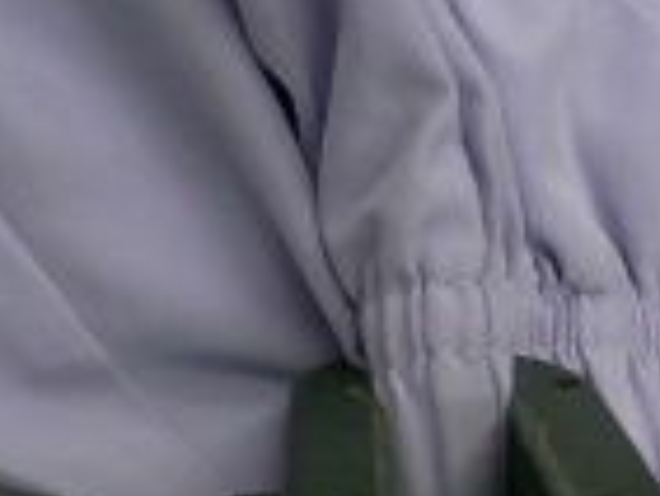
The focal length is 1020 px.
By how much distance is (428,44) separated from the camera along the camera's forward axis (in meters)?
0.094

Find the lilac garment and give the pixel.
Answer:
[578, 161]

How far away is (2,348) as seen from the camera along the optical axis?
0.081 m

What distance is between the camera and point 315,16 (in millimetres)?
95

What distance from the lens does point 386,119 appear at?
0.301 ft

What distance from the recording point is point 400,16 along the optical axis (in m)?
0.094

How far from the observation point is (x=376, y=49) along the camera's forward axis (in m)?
0.093
